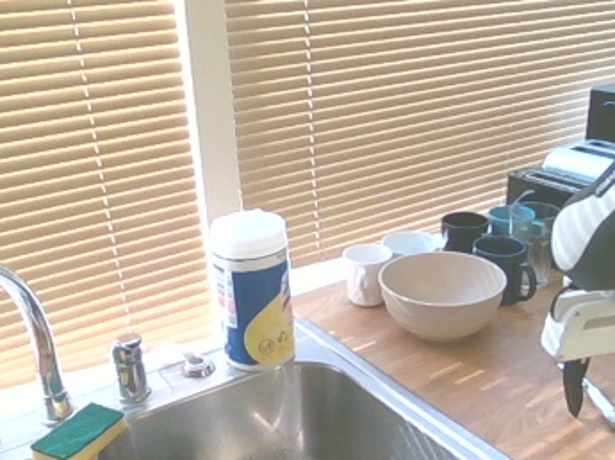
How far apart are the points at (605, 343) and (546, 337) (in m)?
0.069
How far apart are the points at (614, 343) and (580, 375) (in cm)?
5.5
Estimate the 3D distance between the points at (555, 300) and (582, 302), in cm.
2.9
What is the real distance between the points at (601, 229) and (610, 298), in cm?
19.7
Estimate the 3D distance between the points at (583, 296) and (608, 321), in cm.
4.6
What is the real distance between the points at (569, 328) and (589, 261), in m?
0.162
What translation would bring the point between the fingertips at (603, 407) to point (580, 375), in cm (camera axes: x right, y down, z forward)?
-5.0, -4.9, -5.1
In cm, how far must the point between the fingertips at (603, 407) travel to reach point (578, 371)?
9.3
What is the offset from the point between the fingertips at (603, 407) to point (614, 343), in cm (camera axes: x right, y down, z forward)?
-1.8, -8.9, -6.8
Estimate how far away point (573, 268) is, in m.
0.678
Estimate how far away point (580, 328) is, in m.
0.804
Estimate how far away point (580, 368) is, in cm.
83.9
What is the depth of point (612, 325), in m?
0.815
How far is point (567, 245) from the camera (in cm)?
68.0
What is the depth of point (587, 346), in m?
0.818
